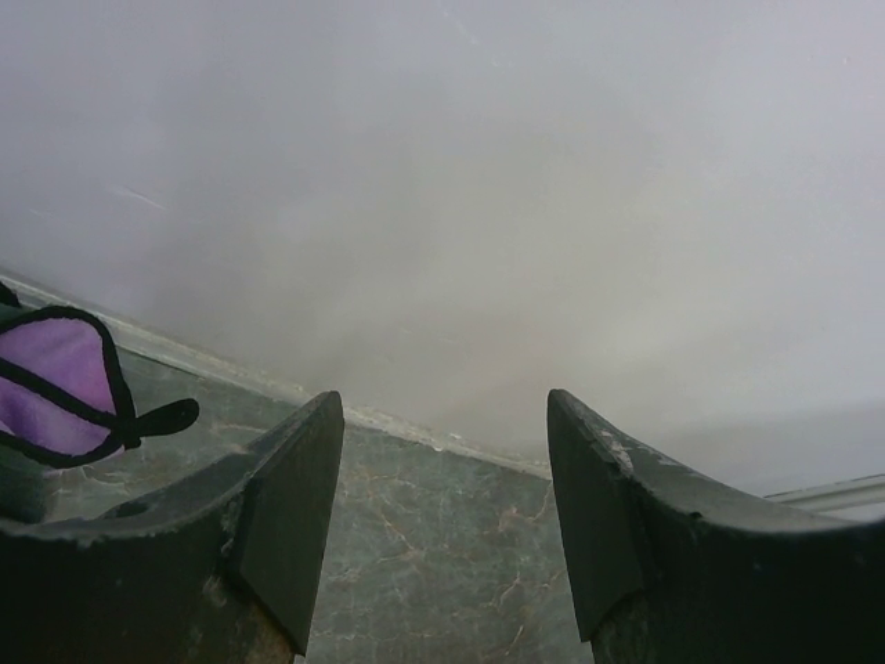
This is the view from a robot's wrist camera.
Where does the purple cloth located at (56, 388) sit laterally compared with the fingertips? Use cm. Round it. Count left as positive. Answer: 22
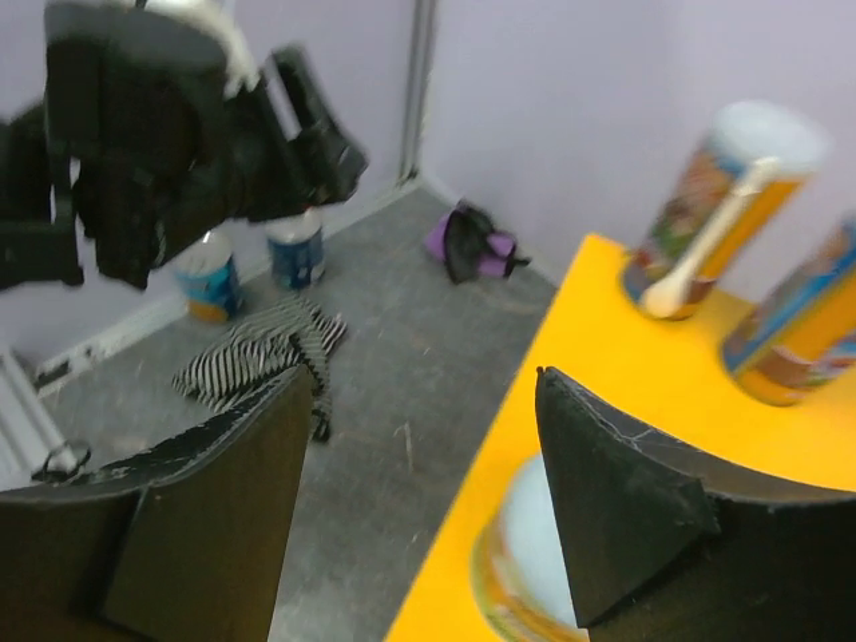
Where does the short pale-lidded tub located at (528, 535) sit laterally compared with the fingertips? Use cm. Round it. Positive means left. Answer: -4
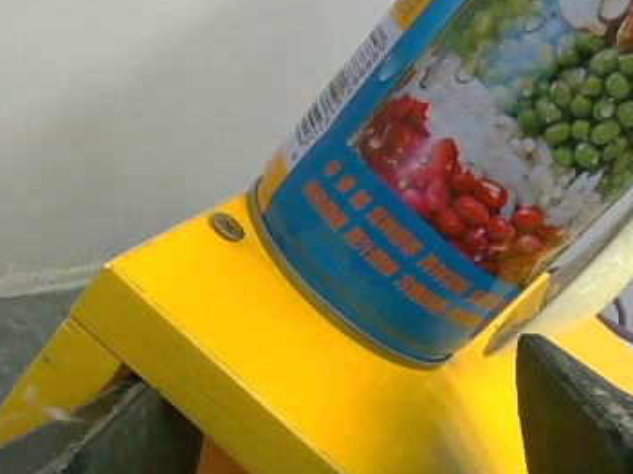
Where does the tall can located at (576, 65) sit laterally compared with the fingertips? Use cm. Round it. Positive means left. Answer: -4
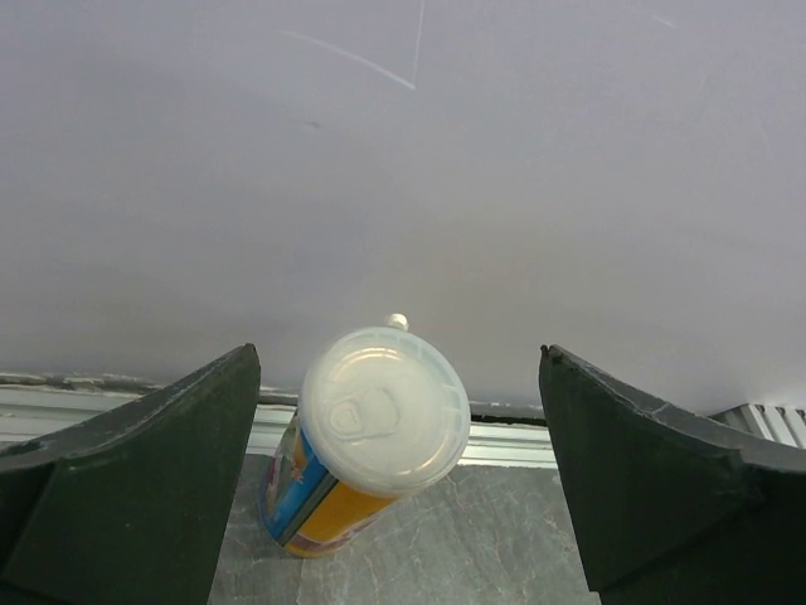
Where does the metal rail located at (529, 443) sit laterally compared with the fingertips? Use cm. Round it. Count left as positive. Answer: -11
